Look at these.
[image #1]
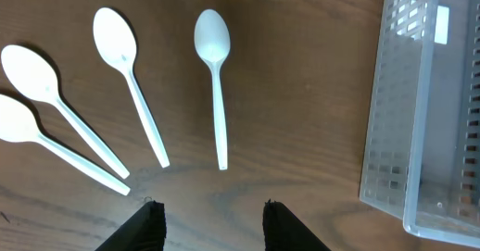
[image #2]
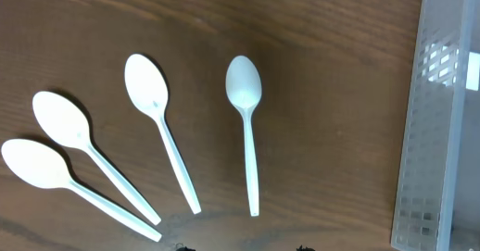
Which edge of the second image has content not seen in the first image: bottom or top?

Top

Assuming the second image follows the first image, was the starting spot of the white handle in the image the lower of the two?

No

